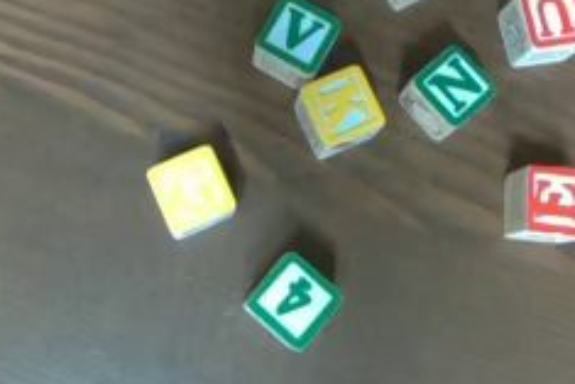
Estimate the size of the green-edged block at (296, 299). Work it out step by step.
Physical size ≈ 3.1 cm
Edge pixels: (269, 331), (319, 274)
Size in pixels = √((319 - 269)² + (331 - 274)²) = 76 px
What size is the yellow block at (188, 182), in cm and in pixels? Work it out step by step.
Physical size ≈ 3.1 cm
Edge pixels: (178, 158), (206, 225)
Size in pixels = √((206 - 178)² + (225 - 158)²) = 73 px
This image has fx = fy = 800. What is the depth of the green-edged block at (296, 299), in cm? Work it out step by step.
Distance = focal length × physical size / size in pixels = 800 × 3.1 / 76 = 32.6 cm
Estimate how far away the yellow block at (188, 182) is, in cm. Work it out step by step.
Distance = focal length × physical size / size in pixels = 800 × 3.1 / 73 = 34.0 cm
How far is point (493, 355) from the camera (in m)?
0.361
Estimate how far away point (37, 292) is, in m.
0.351
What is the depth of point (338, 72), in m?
0.358
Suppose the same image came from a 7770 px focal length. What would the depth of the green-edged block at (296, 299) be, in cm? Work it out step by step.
Distance = focal length × physical size / size in pixels = 7770 × 3.1 / 76 = 316.9 cm
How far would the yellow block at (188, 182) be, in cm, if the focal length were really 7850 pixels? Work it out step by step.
Distance = focal length × physical size / size in pixels = 7850 × 3.1 / 73 = 333.4 cm
